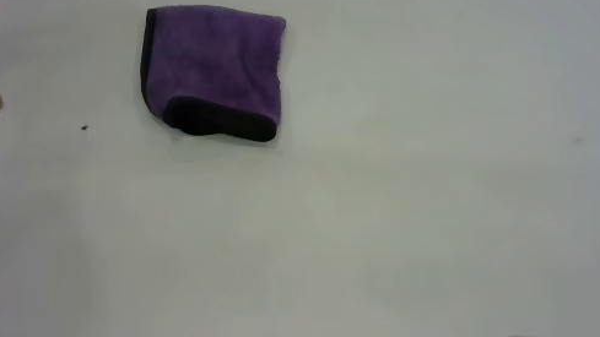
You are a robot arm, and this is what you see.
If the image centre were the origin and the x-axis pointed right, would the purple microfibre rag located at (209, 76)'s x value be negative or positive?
negative
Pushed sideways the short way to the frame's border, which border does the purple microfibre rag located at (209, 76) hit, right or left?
left
